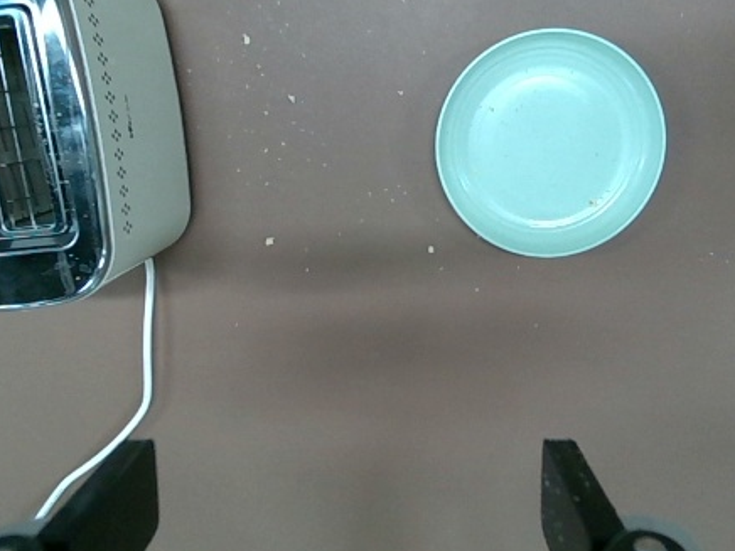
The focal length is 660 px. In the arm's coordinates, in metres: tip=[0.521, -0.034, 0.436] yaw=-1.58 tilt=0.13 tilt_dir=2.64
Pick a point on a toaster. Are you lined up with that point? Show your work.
Toaster: pixel (48, 39)
Spot straight below the gripper: (411, 176)
Error right in the picture ~ -0.222 m
Error up in the picture ~ 0.119 m
Picture right, in the arm's axes = (cos(yaw), sin(yaw)) = (cos(-1.58), sin(-1.58)) = (-0.009, -1.000)
Picture up, in the arm's axes = (-sin(yaw), cos(yaw)) = (1.000, -0.009)
Move = error right * picture right + error up * picture up = -0.222 * (-0.009, -1.000) + 0.119 * (1.000, -0.009) = (0.121, 0.221) m
Goal = tip + move = (0.521, -0.034) + (0.121, 0.221) = (0.642, 0.187) m
Length of the move = sqrt(0.121**2 + 0.221**2) = 0.252 m
Lined up (within 0.02 m)? 0.252 >= 0.02, so no
